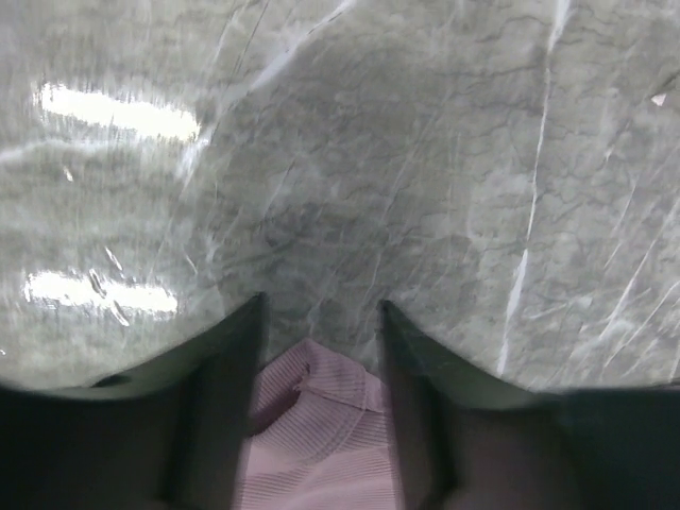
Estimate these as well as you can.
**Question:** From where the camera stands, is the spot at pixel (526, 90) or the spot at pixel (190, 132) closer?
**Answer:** spot at pixel (190, 132)

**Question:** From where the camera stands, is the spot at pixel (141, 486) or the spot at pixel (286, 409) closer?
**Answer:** spot at pixel (141, 486)

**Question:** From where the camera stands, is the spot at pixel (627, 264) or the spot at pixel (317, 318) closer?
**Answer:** spot at pixel (317, 318)

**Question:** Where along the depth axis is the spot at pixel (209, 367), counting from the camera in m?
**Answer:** 0.087

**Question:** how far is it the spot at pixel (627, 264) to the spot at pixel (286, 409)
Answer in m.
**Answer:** 0.170

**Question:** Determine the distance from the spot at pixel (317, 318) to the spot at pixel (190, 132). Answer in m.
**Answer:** 0.083

